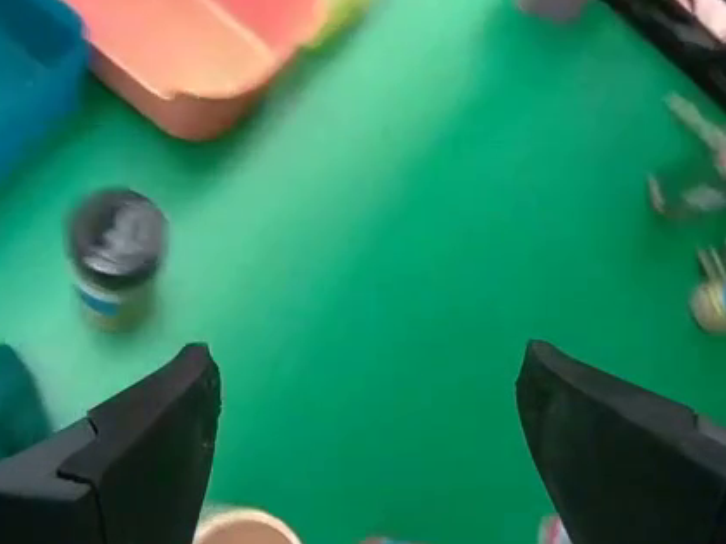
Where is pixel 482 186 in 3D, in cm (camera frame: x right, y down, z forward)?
(10.1, -7.3, 49.1)

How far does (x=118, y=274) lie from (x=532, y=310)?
334 millimetres

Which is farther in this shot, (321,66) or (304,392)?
(321,66)

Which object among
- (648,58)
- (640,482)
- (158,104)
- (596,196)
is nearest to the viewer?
(640,482)

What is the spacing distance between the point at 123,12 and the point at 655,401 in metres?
0.437

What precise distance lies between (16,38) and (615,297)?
50.8 centimetres

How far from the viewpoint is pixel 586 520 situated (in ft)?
0.282

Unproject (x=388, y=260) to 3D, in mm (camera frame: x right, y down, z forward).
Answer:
(19, -8, 428)

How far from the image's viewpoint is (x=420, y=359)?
1.346 ft

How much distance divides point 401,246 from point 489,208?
9.8 centimetres

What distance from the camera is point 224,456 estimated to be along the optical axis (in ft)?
1.096

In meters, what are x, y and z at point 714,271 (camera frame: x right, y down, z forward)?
(0.330, -0.001, 0.556)

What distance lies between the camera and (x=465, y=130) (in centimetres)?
50.5

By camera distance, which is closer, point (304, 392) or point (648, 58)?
point (304, 392)

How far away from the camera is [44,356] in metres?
0.311

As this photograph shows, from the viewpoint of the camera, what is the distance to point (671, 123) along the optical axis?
63.3 cm

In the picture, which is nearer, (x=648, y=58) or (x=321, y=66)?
(x=321, y=66)

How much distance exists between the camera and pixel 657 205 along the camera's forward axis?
1.859ft

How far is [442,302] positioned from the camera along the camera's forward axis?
43.5cm

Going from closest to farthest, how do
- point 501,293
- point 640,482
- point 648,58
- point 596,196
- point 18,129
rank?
point 640,482 → point 18,129 → point 501,293 → point 596,196 → point 648,58

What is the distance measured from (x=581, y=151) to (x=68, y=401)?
0.490 m

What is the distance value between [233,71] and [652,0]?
52.5 centimetres

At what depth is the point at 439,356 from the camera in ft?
1.372
